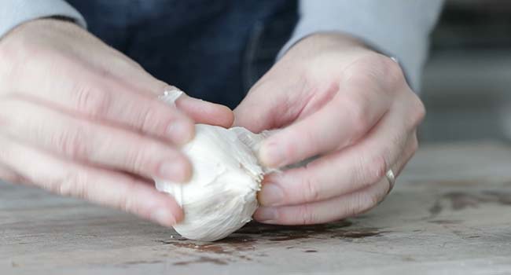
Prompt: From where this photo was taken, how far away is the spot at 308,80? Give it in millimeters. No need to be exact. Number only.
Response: 602

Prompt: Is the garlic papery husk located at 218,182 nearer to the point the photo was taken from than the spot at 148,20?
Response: yep

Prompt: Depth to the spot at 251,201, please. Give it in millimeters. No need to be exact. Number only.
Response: 551

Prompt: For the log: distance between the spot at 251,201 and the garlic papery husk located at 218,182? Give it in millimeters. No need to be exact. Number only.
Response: 20

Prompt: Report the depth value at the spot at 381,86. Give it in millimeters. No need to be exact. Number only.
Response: 583

